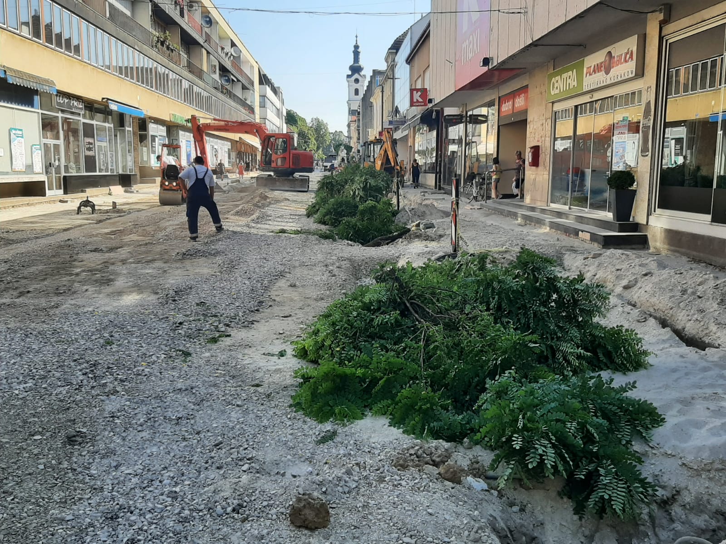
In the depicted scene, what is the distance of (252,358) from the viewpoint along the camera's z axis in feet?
19.0

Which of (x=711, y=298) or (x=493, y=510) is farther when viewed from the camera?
(x=711, y=298)

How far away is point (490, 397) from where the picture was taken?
4.20m

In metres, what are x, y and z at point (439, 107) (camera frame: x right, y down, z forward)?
(3.63, -7.87, 30.44)

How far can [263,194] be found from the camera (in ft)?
93.1

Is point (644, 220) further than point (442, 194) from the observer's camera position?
No

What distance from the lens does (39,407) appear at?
440 cm

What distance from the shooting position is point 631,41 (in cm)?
1176

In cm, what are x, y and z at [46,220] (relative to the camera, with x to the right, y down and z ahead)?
(-892, -145, 1802)

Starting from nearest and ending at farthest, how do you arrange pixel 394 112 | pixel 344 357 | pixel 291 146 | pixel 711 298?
pixel 344 357 → pixel 711 298 → pixel 291 146 → pixel 394 112

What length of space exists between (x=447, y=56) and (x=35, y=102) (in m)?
15.8

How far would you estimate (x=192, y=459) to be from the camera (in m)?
3.78

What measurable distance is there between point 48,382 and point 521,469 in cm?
352

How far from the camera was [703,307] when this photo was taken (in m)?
6.52

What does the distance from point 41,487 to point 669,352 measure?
202 inches

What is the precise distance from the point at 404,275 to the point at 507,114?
16.8m

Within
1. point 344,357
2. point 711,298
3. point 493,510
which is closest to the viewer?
point 493,510

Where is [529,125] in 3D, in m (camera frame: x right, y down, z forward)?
(4.87, -4.29, 18.67)

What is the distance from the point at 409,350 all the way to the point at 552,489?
1.81m

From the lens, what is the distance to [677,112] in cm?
1053

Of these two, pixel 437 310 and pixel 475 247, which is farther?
pixel 475 247

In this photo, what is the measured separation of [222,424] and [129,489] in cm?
95

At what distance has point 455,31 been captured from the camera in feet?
76.5
